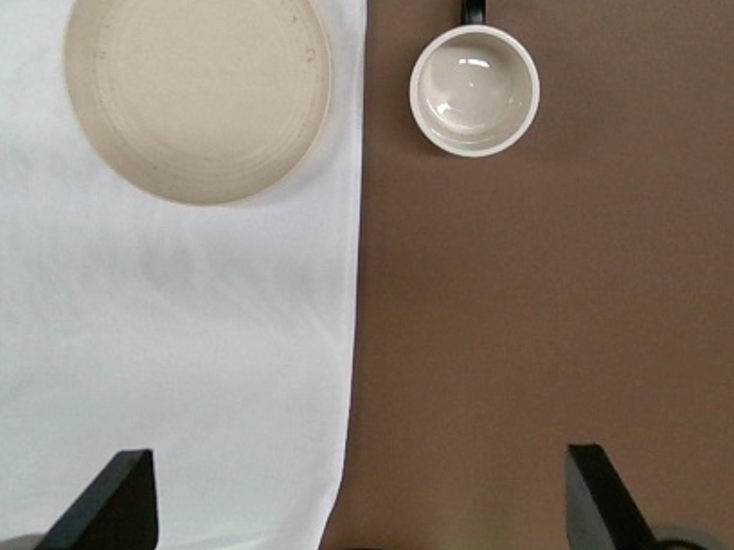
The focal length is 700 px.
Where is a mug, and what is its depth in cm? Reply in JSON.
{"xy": [475, 90], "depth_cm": 58.5}
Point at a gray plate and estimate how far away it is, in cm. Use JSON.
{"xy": [196, 65], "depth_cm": 59.3}
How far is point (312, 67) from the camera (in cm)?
58.8
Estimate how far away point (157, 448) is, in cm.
67.8
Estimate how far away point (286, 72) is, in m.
0.59
